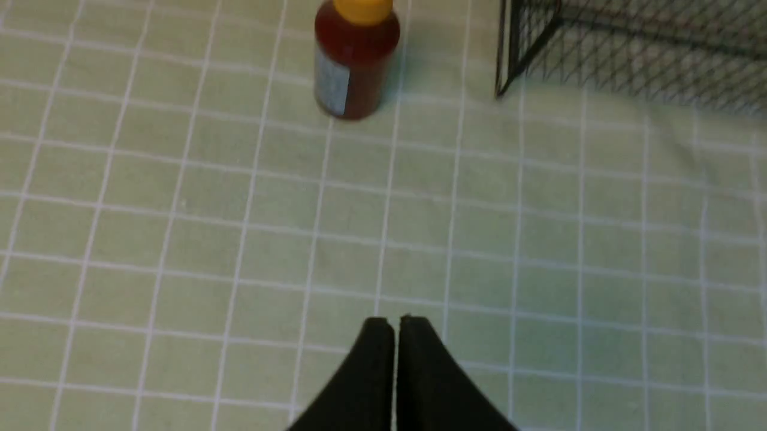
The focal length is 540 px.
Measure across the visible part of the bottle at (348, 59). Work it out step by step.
True size ≈ 4.6 cm
Opposite edges: (315, 59), (390, 59)
Size in pixels = 390 − 315 = 75 px
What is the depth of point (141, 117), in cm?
37.9
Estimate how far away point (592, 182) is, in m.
0.408
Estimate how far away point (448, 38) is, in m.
0.428
